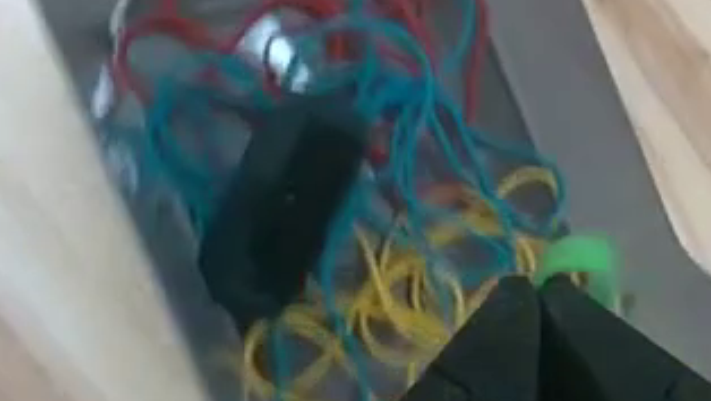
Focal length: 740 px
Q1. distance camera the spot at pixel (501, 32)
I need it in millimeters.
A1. 262 mm

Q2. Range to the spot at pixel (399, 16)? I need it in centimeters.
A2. 25.0 cm

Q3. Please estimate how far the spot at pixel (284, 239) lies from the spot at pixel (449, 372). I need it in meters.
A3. 0.152 m

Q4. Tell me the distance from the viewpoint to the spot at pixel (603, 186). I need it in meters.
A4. 0.267 m

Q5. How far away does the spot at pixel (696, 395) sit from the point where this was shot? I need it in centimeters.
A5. 6.6 cm

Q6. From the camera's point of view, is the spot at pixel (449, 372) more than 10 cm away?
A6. no

